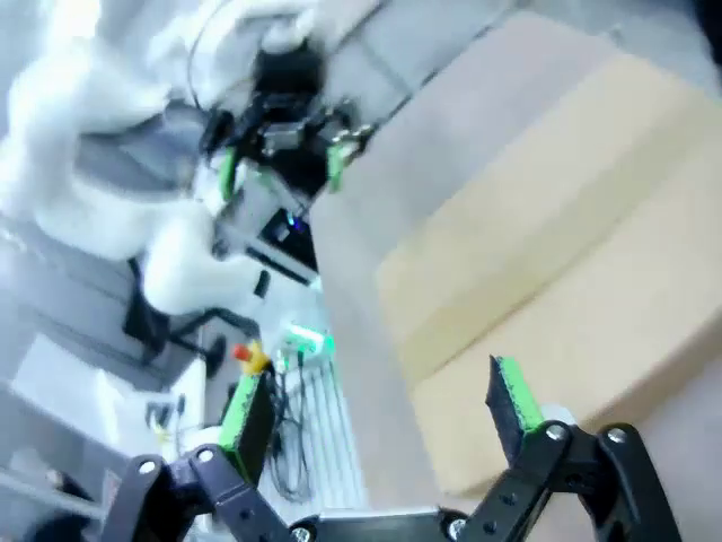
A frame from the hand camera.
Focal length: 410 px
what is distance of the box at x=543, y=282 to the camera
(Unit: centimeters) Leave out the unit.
27.9

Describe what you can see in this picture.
A blurry wrist view shows your gripper over a table with a cardboard box on it, with a white robot arm and some cables off to the left.

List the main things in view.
Cardboard box, gripper fingers, white robot arm, table, cables

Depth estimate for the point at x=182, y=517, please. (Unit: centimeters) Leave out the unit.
9.3

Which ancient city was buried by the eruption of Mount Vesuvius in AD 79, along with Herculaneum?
Pompeii was buried by that eruption.

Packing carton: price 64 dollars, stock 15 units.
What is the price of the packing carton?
The packing carton's price is 64 dollars.

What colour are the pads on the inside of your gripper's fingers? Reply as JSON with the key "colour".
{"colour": "green"}

